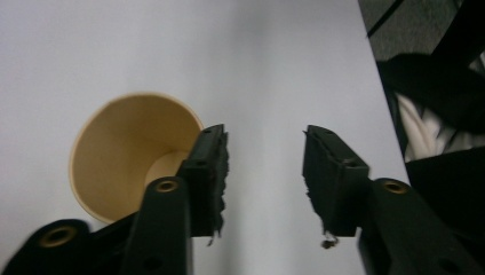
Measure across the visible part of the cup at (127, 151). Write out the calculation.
Physical size ≈ 7.1 cm
Endpoints: (79, 200), (178, 101)
Size in the image = √((178 − 79)² + (200 − 101)²) = 140 px
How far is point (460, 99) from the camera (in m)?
0.240
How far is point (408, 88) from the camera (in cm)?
27.2
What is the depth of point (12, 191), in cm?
20.6
